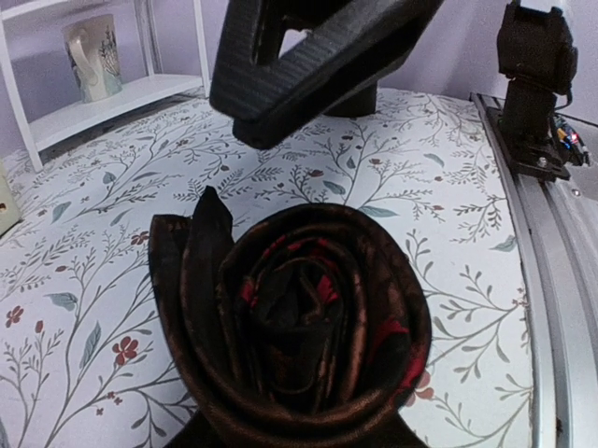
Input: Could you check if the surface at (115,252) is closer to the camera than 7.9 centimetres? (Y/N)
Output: N
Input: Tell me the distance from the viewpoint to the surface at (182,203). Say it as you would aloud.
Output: twenty-three centimetres
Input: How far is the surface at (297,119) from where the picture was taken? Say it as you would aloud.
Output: ten centimetres
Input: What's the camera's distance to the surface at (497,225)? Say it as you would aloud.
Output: nineteen centimetres
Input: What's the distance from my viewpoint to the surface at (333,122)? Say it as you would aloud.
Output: thirty-five centimetres
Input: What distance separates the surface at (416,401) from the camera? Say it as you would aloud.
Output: eleven centimetres
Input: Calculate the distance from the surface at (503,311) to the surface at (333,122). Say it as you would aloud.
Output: twenty-eight centimetres
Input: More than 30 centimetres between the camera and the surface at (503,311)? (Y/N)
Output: N
